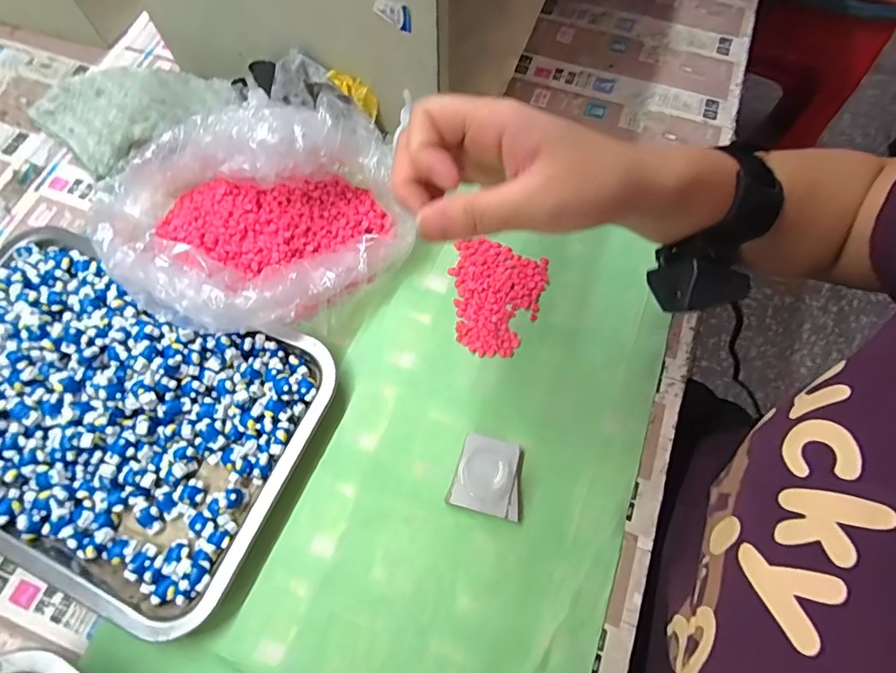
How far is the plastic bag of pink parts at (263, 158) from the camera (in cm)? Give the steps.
Edge pixels: (88, 221), (414, 221)
True size ~ 25.0 cm
Size in pixels = 414 - 88 = 326 px
Focal length ~ 470 px
Depth = focal length * true size / size in pixels = 470 * 25.0 / 326 = 36.0 cm
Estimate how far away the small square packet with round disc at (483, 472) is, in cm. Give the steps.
Edge pixels: (446, 495), (520, 516)
True size ~ 5.4 cm
Size in pixels = sqrt((520 - 446)**2 + (516 - 495)**2) = 77 px
Depth = focal length * true size / size in pixels = 470 * 5.4 / 77 = 33.0 cm
